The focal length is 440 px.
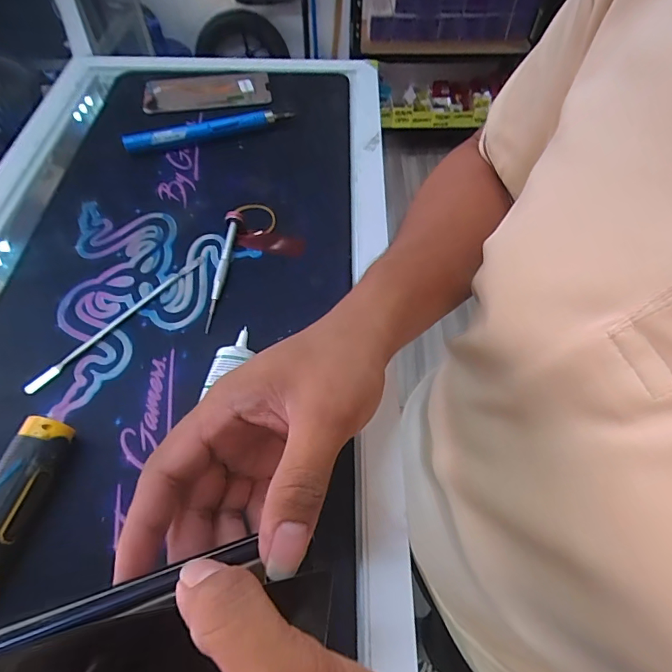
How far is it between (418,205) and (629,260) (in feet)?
0.642

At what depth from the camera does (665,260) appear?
150 millimetres

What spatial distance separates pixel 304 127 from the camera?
1.626 ft

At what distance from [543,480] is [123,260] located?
0.366 meters

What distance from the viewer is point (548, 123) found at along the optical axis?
0.267 m

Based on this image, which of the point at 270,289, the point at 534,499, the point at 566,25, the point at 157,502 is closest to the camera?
the point at 157,502

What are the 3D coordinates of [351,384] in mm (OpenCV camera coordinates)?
(7, 22, 201)

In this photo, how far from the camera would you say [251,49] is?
1980 millimetres

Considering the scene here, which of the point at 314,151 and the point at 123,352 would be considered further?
the point at 314,151

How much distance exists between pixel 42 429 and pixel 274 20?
2.148 metres

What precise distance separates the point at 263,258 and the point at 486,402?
236 mm

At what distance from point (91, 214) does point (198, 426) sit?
317 mm

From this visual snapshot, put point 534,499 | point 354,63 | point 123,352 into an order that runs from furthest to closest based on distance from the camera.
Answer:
point 354,63 → point 123,352 → point 534,499

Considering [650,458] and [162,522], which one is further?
[162,522]

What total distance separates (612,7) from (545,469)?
0.210 m

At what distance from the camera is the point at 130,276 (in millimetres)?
380

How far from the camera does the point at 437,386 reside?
31.5 cm

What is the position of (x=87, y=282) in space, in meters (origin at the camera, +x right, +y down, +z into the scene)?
(-0.211, -0.045, 0.376)

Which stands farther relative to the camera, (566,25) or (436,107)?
(436,107)

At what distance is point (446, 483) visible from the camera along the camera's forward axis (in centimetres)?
29.1

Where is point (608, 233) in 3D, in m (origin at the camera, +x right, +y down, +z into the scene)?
(0.106, -0.040, 0.172)

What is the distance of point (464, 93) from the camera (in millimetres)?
2144

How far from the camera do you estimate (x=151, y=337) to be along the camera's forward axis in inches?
13.62
